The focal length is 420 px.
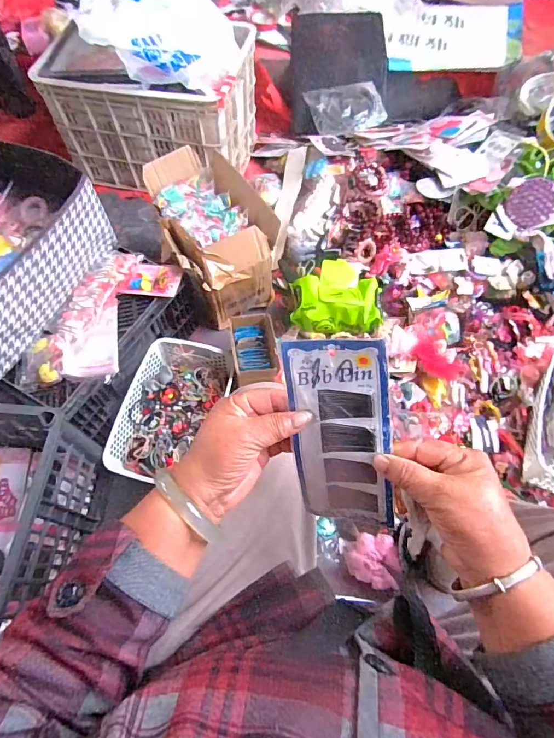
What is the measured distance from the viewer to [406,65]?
124.8 cm

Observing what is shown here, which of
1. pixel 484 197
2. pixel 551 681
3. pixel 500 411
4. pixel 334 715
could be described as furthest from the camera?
pixel 484 197

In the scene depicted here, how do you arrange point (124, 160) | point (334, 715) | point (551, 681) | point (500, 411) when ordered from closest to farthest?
point (334, 715) → point (551, 681) → point (500, 411) → point (124, 160)

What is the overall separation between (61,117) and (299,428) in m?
1.161

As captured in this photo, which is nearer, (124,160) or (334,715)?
(334,715)

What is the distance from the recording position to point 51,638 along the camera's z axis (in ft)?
0.886

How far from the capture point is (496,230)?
1.012 metres

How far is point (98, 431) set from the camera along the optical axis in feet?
2.738

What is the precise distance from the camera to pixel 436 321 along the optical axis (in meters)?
0.930

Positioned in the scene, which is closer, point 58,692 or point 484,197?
point 58,692

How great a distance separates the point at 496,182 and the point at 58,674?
3.986 ft

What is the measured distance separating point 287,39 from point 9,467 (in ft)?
4.765

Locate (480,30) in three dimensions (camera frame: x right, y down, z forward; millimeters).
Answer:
(651, -1086, 1369)

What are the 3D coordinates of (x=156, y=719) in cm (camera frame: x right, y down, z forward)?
(-6.2, 18.0, 21.3)

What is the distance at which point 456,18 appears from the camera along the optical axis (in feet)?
4.608

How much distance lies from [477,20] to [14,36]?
4.828 feet

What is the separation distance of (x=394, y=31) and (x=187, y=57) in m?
0.759

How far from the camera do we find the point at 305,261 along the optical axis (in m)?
1.078

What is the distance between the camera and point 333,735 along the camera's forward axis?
0.683 ft

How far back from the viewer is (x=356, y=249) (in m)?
1.064

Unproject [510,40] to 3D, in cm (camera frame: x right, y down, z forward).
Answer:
(71.7, -101.2, 132.1)

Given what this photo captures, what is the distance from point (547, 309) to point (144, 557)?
1084 mm

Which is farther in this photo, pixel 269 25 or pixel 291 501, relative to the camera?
pixel 269 25
